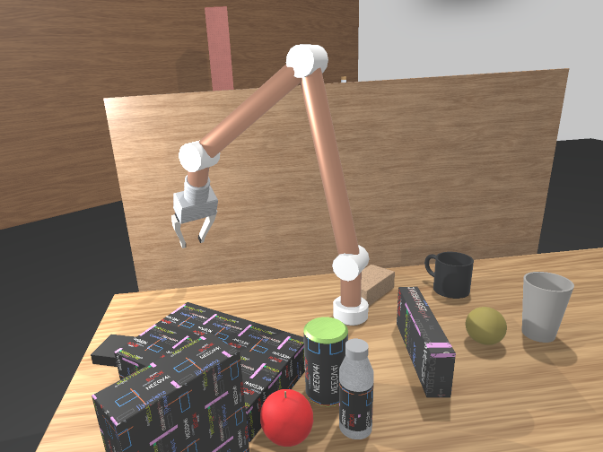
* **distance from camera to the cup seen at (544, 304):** 0.769 meters
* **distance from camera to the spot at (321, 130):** 0.761 meters
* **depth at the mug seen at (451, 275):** 0.933 meters
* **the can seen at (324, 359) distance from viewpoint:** 0.620 meters
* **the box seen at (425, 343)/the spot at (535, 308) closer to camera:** The box seen at (425, 343)
